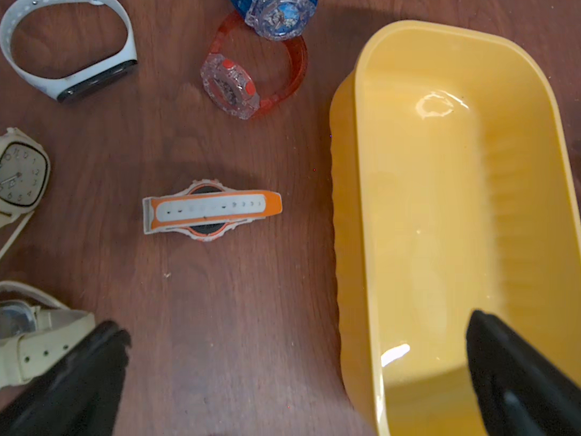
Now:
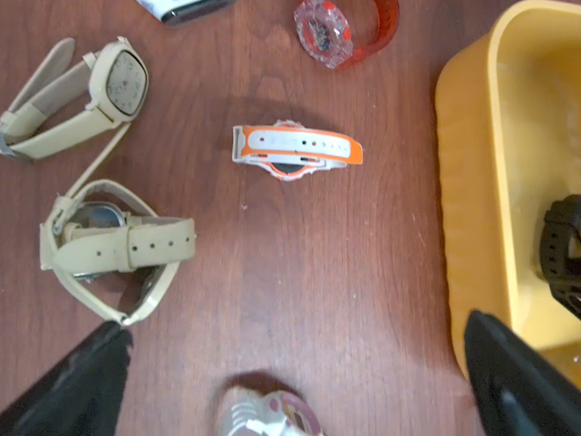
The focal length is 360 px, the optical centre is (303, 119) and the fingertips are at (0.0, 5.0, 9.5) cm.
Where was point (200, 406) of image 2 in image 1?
out of view
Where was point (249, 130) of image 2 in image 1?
[156, 202]
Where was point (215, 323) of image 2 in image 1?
[146, 401]
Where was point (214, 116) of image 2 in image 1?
[126, 187]
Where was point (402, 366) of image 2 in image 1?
[346, 408]
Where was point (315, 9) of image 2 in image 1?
[216, 68]
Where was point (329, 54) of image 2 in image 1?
[238, 108]
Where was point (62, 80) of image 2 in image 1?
out of view
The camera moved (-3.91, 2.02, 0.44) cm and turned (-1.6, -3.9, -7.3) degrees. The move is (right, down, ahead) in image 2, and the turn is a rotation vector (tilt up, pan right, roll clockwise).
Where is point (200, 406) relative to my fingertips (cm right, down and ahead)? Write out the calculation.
Match in image 1: out of view, so can't triangulate
Depth ≈ 18.7 cm
Right of the camera ≈ -5.3 cm
Down from the camera ≈ 14.0 cm
Offset = (right, down, depth) - fingertips = (-5.3, 14.0, 18.7) - (0.0, 5.0, 9.5) = (-5.3, 9.0, 9.2) cm
Between the fingers? no
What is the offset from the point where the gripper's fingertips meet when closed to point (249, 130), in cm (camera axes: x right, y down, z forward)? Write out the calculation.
Match in image 1: (156, 202)
Lens distortion: small
With the camera's turn undone = (156, 202) rotated by (1.6, 3.9, 7.3) degrees = (176, 172)
Shift in x = 176 - 249 = -73 px
Pixels from centre = 176 - 303 = -127 px
Depth = (focal length · move right - pixels from centre · move ahead) / shift = (360 · (-3.91) - (-127) · 0.44) / (-73) = (-1407.6 - (-55.88)) / (-73) = -1351.72 / (-73) = 18.5 cm
Right of the camera = (x - centre x) · depth / focal length = (249 - 303) · 18.5 / 360 = -2.8 cm
Down from the camera = (y - centre y) · depth / focal length = (130 - 119) · 18.5 / 360 = 0.6 cm
Offset = (right, down, depth) - fingertips = (-2.8, 0.6, 18.5) - (0.0, 5.0, 9.5) = (-2.8, -4.4, 9.0) cm
Between the fingers? no
